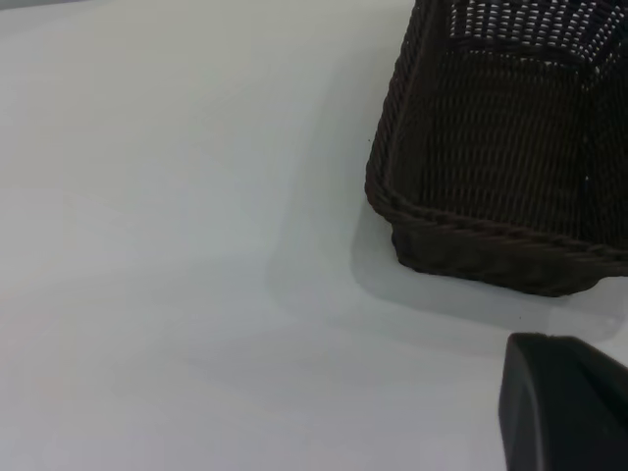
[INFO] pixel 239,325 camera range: 18.6 in
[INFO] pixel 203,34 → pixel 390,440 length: 18.5 in
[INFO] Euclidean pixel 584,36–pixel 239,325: 16.6 in
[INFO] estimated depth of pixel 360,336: 18.2 in
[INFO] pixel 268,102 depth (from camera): 23.5 in
